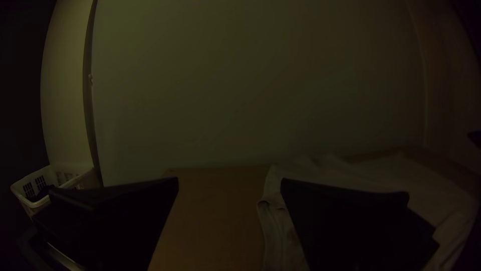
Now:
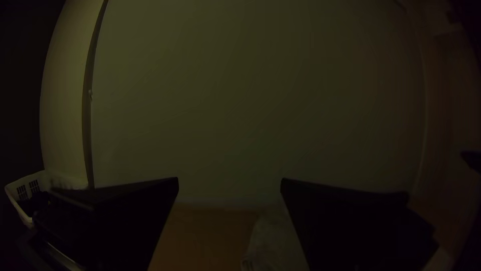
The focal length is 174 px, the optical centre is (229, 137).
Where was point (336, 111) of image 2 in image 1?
[330, 58]
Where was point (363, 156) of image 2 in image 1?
[365, 103]
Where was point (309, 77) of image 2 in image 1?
[299, 27]
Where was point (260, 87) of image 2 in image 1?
[253, 39]
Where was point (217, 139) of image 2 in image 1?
[217, 90]
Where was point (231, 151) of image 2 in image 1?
[232, 101]
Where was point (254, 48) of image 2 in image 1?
[243, 6]
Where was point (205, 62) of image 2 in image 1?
[199, 23]
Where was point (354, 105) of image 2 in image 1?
[347, 52]
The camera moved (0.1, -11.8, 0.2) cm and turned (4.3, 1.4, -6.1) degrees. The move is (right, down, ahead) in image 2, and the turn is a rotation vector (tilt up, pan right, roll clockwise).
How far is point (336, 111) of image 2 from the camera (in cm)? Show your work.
Match in image 1: (330, 58)
Lens distortion: too large to triangulate
Estimated depth ≈ 53.8 cm
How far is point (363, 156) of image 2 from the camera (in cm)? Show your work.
Match in image 1: (365, 103)
Lens distortion: too large to triangulate
Estimated depth ≈ 56.2 cm
